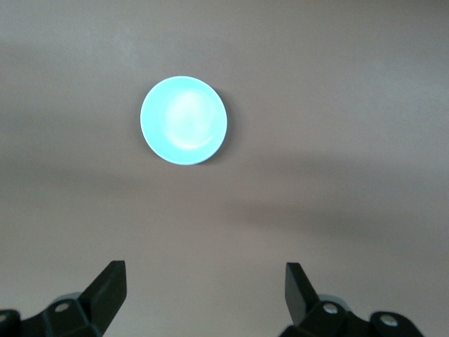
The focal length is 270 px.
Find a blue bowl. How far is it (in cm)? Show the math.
Position in the image: (183, 114)
Edges: (183, 76), (183, 164)
Size in the image = 164 − 76 = 88 px
Actual size ≈ 12.2 cm
Distance = focal length × actual size ÷ size in the image = 270 × 12.2 ÷ 88 = 37.4 cm
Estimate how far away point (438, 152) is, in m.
0.41
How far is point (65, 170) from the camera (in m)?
0.44
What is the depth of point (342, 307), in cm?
10.7
